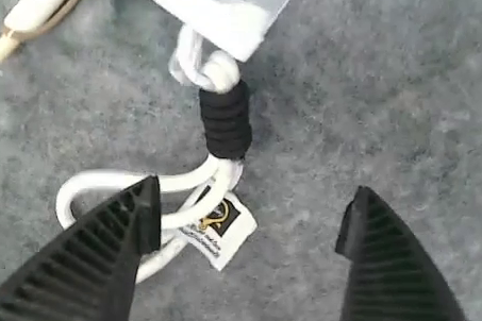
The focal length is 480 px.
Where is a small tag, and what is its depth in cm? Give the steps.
Position in the image: (225, 230)
Edge pixels: (200, 250), (243, 206)
Apparent span = √((243 − 200)² + (250 − 206)²) = 62 px
Actual span ≈ 2.3 cm
Depth = focal length × actual span ÷ apparent span = 480 × 2.3 ÷ 62 = 17.8 cm
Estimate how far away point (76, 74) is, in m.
0.17
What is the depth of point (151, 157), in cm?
18.3
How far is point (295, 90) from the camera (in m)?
0.18
